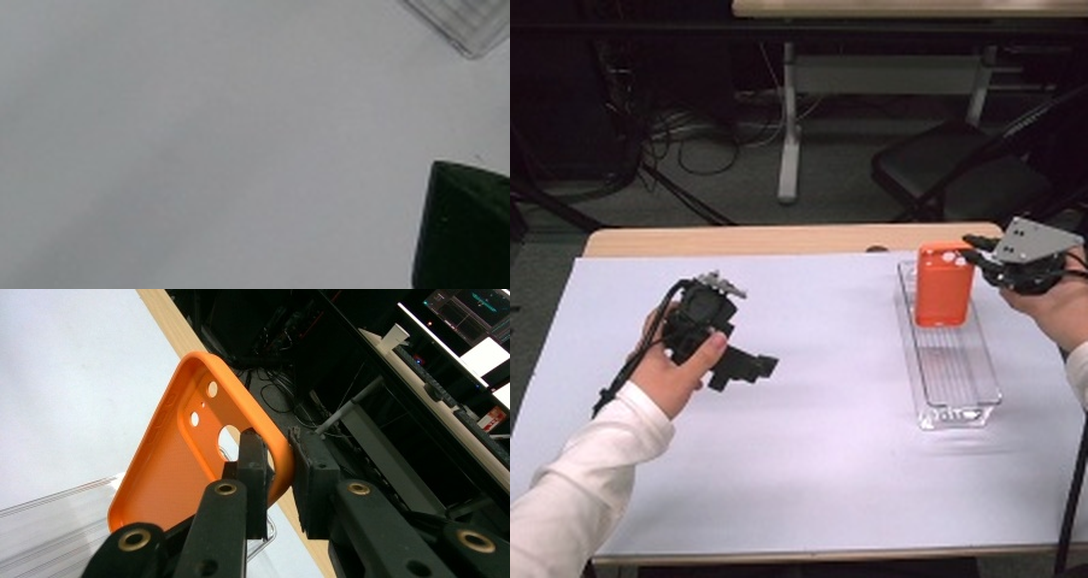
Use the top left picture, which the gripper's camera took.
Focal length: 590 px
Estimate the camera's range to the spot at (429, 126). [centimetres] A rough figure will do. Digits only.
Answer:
31
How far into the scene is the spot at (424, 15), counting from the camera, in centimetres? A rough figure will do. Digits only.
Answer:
34
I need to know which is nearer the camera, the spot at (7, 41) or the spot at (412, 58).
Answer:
spot at (7, 41)
